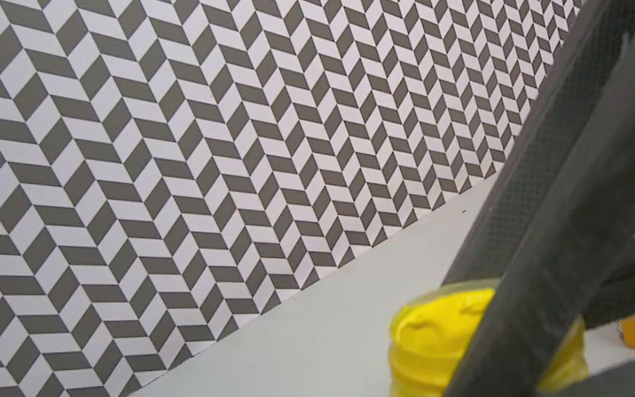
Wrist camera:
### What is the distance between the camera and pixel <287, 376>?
roughly 45.2 centimeters

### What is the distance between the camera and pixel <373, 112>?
roughly 62.8 centimeters

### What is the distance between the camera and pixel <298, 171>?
roughly 61.1 centimeters

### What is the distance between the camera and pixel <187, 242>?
roughly 58.4 centimeters

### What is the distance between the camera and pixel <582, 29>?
roughly 9.2 centimeters

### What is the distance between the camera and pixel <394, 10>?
roughly 61.2 centimeters

